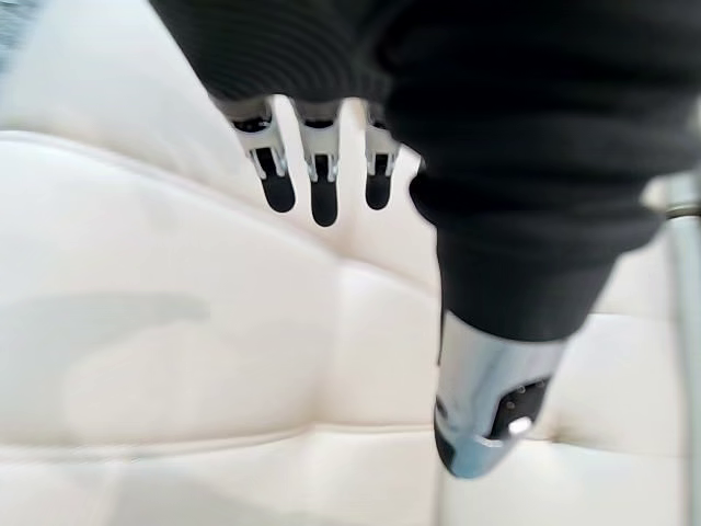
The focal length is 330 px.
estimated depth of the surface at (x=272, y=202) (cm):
18.2
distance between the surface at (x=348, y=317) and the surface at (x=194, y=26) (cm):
35.7
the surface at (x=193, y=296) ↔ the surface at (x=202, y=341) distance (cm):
3.6
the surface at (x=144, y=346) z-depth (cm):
23.1
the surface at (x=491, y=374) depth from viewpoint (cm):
6.5
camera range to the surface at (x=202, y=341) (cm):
26.2
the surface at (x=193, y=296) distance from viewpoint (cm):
25.9
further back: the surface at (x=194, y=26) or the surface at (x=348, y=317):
surface at (x=348, y=317)
